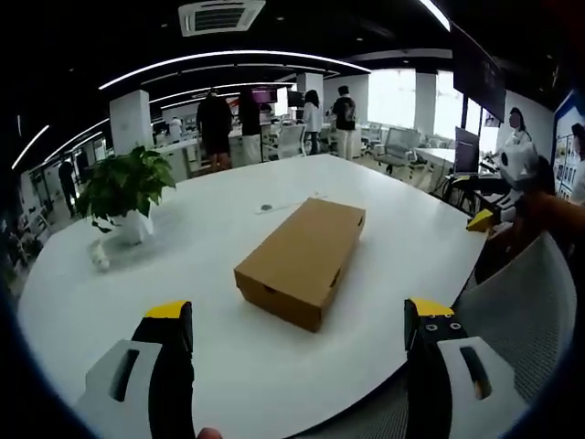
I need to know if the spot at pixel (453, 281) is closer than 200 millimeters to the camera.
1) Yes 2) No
2) No
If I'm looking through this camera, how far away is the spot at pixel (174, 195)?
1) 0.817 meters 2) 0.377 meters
1) 0.817 meters
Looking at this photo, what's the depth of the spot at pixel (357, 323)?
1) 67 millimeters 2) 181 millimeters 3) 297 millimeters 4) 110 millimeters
3) 297 millimeters
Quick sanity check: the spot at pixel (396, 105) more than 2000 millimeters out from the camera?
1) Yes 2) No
1) Yes
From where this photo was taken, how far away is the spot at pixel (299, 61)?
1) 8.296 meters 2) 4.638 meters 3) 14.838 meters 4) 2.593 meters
2) 4.638 meters
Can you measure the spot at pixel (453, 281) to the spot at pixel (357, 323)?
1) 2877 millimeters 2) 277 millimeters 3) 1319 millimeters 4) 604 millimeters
2) 277 millimeters
